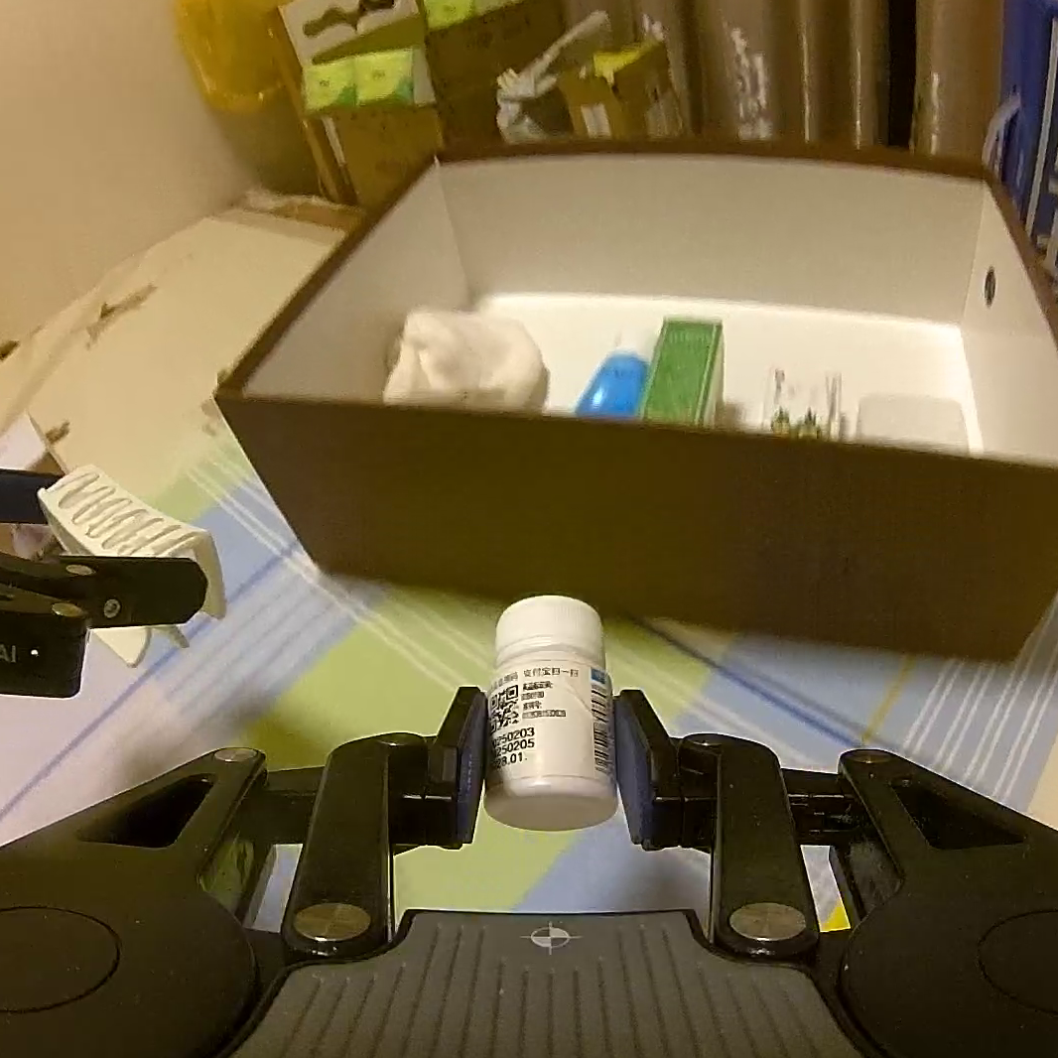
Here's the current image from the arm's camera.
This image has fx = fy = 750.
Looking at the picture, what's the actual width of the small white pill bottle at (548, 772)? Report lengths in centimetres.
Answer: approx. 2.1 centimetres
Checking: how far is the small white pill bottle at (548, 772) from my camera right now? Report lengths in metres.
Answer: approx. 0.119 metres
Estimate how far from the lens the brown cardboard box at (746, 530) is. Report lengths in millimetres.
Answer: approx. 252 millimetres
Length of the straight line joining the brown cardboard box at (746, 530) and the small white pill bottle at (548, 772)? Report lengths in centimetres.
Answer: approx. 15.5 centimetres
